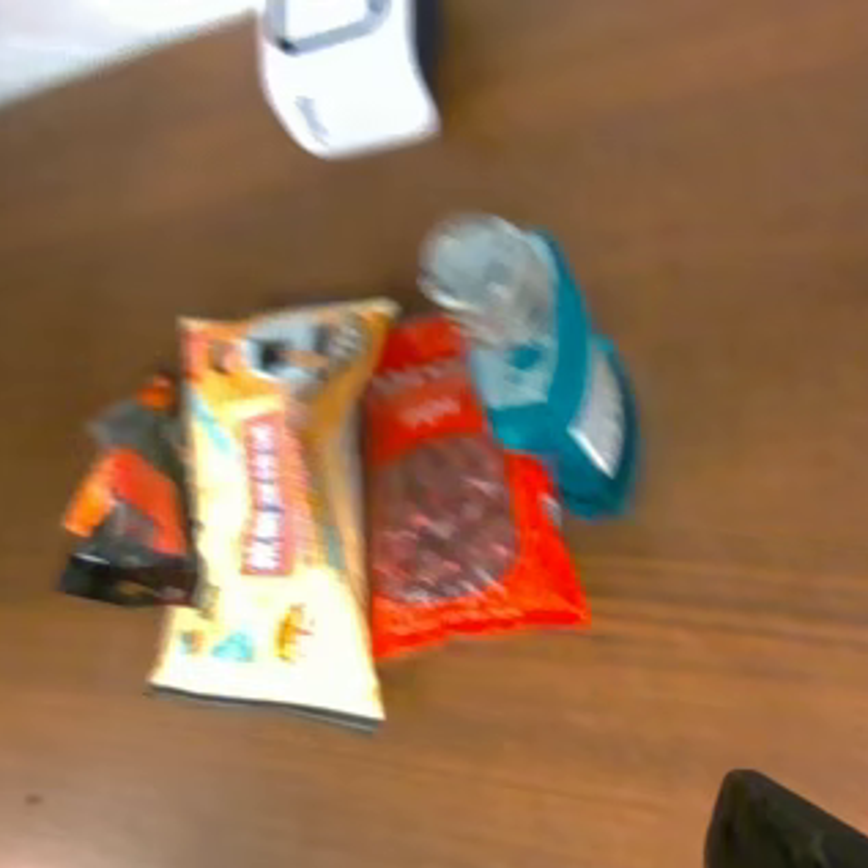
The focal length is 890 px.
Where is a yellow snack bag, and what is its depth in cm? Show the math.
Location: (269, 642)
Opposite edges: (266, 701), (280, 313)
Span in pixels = sqrt((280 - 266)**2 + (701 - 313)**2) = 388 px
Actual span ~ 19.7 cm
Depth = focal length * actual span / span in pixels = 890 * 19.7 / 388 = 45.2 cm
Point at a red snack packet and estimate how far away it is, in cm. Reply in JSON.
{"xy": [472, 559], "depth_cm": 39.4}
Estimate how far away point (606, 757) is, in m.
0.373
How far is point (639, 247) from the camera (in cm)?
43.1
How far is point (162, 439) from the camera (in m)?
0.499
